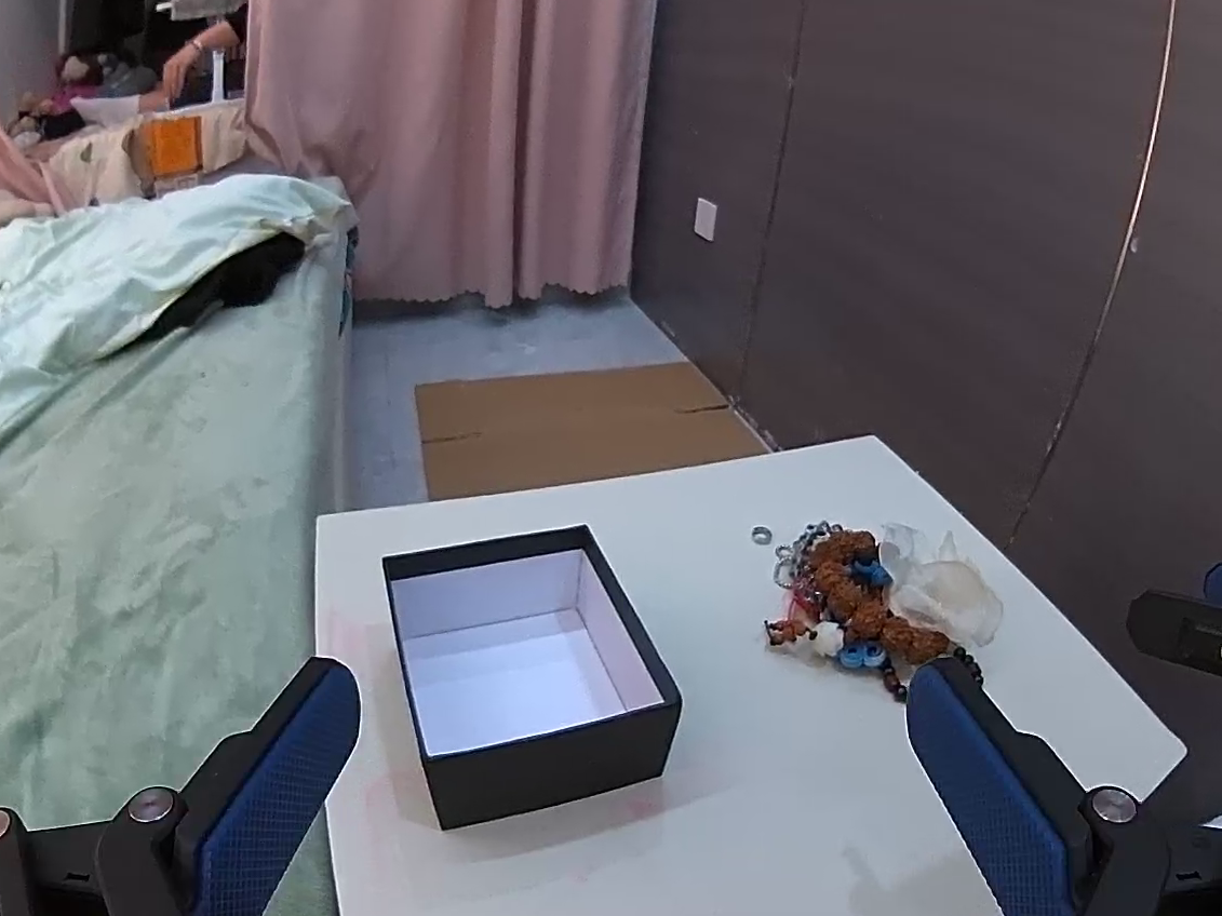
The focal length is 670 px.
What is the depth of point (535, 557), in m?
0.334
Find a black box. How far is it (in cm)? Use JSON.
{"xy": [542, 696], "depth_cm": 31.2}
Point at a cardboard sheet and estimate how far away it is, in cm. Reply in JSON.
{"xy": [566, 427], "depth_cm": 138.2}
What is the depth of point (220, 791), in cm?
6.7
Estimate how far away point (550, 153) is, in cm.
159.6
